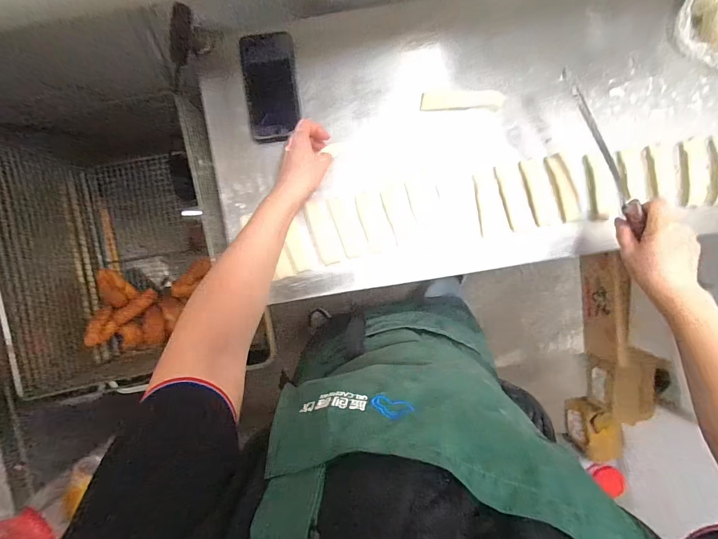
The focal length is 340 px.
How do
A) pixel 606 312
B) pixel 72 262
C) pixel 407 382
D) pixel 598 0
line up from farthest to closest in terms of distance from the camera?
pixel 606 312 → pixel 72 262 → pixel 598 0 → pixel 407 382

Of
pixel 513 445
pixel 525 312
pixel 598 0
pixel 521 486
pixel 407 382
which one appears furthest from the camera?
pixel 525 312

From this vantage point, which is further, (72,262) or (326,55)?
(72,262)

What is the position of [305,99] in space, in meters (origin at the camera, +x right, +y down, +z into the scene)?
(-0.084, -0.265, 0.533)

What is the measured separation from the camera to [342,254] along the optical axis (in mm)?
545

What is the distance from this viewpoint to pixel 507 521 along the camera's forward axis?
0.181 metres

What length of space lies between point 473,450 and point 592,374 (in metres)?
1.558

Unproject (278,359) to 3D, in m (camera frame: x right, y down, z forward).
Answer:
(-0.188, 0.209, 0.797)

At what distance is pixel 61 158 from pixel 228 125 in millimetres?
497

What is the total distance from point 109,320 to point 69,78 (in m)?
0.563

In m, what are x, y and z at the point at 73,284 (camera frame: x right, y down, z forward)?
(-0.608, 0.031, 0.730)

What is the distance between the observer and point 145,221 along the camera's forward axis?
93.6 centimetres

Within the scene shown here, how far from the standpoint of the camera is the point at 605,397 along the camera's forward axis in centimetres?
138.9

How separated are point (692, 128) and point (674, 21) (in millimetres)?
162

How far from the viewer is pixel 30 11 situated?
71.0 cm

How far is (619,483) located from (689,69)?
1.651m

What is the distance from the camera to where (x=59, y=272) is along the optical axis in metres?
0.705

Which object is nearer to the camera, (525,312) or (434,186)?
(434,186)

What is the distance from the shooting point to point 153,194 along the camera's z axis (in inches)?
38.10

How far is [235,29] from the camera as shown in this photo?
0.517m

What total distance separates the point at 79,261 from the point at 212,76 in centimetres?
53.3

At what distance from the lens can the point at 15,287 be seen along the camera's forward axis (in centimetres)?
60.1
